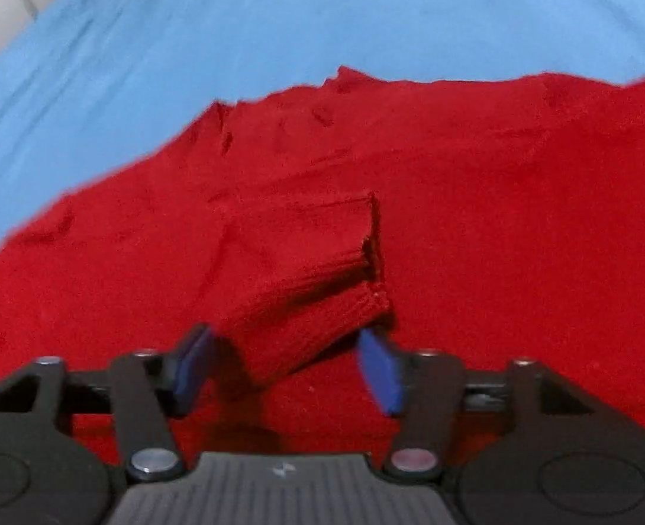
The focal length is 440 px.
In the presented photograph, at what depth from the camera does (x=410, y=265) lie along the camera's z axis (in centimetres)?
18.0

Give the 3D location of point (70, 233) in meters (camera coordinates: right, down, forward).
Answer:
(-0.170, -0.018, 0.264)

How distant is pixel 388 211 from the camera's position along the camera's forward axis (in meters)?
0.199

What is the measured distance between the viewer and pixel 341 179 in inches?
8.64

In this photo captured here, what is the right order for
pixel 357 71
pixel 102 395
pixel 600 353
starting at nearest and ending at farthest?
pixel 102 395 → pixel 600 353 → pixel 357 71

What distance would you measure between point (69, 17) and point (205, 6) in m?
0.504

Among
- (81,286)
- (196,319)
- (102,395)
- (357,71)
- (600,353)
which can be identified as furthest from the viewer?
(357,71)

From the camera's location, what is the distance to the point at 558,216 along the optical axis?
173 mm

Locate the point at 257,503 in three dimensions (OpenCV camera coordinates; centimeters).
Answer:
(-0.8, 3.2, 5.2)

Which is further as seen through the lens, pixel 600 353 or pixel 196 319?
pixel 196 319

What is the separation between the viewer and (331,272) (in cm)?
15.5

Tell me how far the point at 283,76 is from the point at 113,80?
228 mm

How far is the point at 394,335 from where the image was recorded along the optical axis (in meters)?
0.164

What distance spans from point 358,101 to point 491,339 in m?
0.169

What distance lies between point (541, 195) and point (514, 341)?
7.3cm

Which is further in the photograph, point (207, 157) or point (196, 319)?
point (207, 157)

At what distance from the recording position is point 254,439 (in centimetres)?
14.9

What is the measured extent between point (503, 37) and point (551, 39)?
36 millimetres

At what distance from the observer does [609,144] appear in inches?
7.20

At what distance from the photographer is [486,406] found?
8.8 cm

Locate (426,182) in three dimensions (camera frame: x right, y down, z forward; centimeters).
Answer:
(4.9, -3.7, 20.2)

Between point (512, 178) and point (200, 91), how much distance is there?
10.09 inches

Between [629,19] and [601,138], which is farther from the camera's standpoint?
[629,19]
